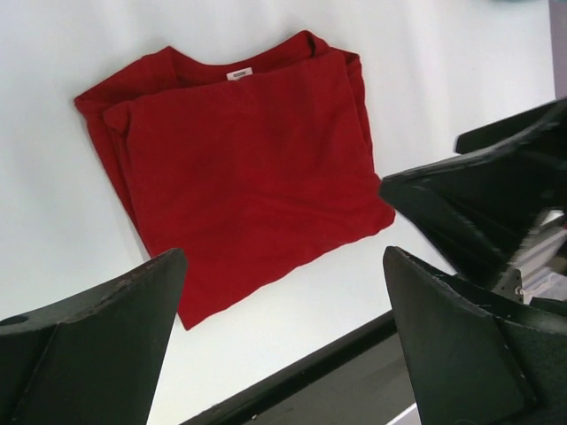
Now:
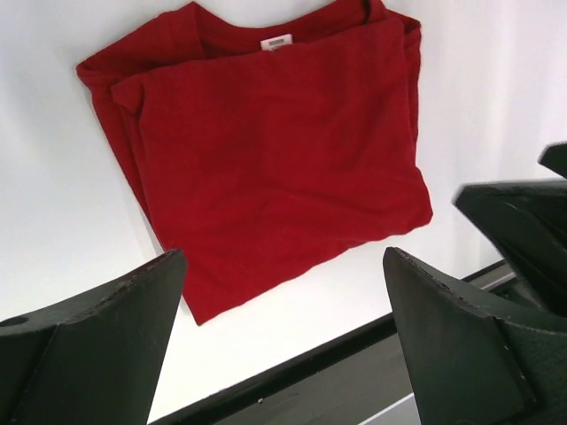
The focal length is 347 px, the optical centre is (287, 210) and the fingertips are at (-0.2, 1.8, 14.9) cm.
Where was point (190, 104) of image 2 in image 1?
[170, 124]
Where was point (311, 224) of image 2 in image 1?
[284, 226]
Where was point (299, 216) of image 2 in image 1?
[272, 219]
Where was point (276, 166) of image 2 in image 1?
[247, 174]
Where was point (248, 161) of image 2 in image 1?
[223, 171]
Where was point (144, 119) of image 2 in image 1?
[131, 138]
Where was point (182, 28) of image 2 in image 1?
[161, 66]
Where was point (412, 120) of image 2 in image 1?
[365, 134]
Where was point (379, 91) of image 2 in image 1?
[331, 109]
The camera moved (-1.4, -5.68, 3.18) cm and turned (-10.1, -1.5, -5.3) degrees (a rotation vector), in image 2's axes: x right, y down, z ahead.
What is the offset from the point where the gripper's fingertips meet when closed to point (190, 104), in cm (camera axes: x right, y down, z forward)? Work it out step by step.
In image 1: (170, 124)
Lens distortion: small
Corrected for the turn = (170, 124) rotated by (10.1, 1.5, 5.3) degrees = (185, 46)
Disparity in y = 46 - 104 = -58 px
Pixels from centre = 46 - 210 = -164 px
Depth = (focal length × move down - pixels from centre × move ahead) / disparity = (347 × (-5.68) - (-164) × 3.18) / (-58) = (-1970.96 - (-521.52)) / (-58) = -1449.44 / (-58) = 25.0 cm
Right of the camera = (x - centre x) × depth / focal length = (190 - 287) × 25.0 / 347 = -7.0 cm
Down from the camera = (y - centre y) × depth / focal length = (104 - 210) × 25.0 / 347 = -7.6 cm
Offset = (right, down, depth) - fingertips = (-7.0, -7.6, 25.0) - (-0.2, 1.8, 14.9) = (-6.8, -9.4, 10.1) cm
Is that point where the fingertips would close? no
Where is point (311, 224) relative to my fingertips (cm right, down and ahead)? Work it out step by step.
In image 1: (284, 226)
Lens distortion: small
Corrected for the turn = (284, 226) rotated by (10.1, 1.5, 5.3) degrees = (294, 165)
Disparity in y = 165 - 224 = -59 px
Pixels from centre = 165 - 210 = -45 px
Depth = (focal length × move down - pixels from centre × move ahead) / disparity = (347 × (-5.68) - (-45) × 3.18) / (-59) = (-1970.96 - (-143.1)) / (-59) = -1827.86 / (-59) = 31.0 cm
Right of the camera = (x - centre x) × depth / focal length = (311 - 287) × 31.0 / 347 = 2.1 cm
Down from the camera = (y - centre y) × depth / focal length = (224 - 210) × 31.0 / 347 = 1.3 cm
Offset = (right, down, depth) - fingertips = (2.1, 1.3, 31.0) - (-0.2, 1.8, 14.9) = (2.3, -0.5, 16.1) cm
Is that point where the fingertips would close? no
